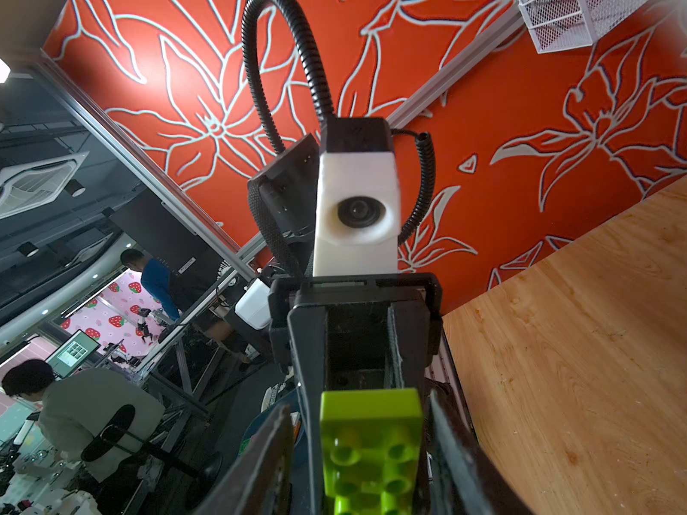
When the lit computer monitor at [73, 355] and point [148, 433] are compared by camera distance, the farther is the lit computer monitor at [73, 355].
The camera sees point [387, 83] at a depth of 537 millimeters.
Between the lit computer monitor at [73, 355] and point [148, 433], the distance is 1085 millimeters.
The vector from point [677, 253] to point [276, 300] has a length of 650 millimeters.
Judging by eye, point [147, 101] is 582 millimeters from the camera.
The difference in camera distance, point [674, 334] minus point [276, 300], is 188 millimeters.
Straight-line distance, point [147, 101] to point [521, 284]: 851 millimeters.
